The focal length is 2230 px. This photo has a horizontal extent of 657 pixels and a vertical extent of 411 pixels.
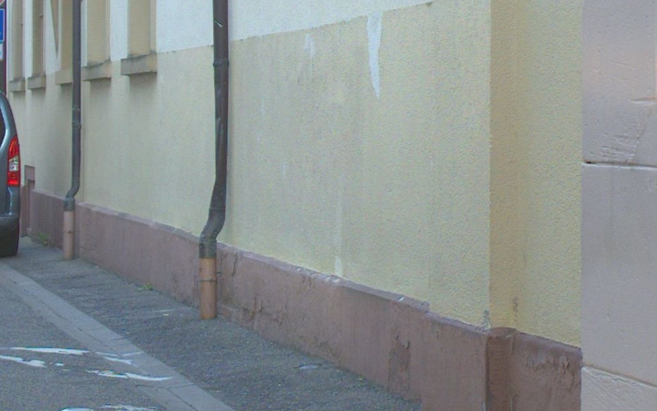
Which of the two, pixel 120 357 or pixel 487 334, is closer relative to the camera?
pixel 487 334

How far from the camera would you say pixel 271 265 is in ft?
43.8

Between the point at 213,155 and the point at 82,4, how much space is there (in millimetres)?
8561

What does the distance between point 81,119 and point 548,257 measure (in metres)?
16.0

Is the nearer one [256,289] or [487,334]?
[487,334]

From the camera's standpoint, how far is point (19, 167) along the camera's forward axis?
2294cm

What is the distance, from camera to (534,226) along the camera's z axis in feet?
27.7

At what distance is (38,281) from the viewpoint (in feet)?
65.0

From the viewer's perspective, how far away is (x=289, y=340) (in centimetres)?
1284

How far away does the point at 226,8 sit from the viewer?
49.4 feet

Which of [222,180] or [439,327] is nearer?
[439,327]

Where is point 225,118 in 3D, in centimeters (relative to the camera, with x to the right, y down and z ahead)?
(-70, -58, 1509)

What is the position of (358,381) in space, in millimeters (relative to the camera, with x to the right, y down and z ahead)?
(147, 850, 10929)

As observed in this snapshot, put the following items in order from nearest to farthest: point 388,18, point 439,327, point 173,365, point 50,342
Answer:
point 439,327, point 388,18, point 173,365, point 50,342

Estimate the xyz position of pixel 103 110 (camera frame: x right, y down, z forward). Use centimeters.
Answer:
(-220, -92, 2179)

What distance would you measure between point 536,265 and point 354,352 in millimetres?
2859

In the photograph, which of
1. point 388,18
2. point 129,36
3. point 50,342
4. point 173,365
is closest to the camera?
point 388,18

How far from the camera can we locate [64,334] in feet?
45.8

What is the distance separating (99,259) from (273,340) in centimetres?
888

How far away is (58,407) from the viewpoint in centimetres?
1011

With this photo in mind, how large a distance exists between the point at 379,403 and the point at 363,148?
1.58 m

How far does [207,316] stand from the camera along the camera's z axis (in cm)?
1496

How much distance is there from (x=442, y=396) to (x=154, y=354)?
12.5 feet
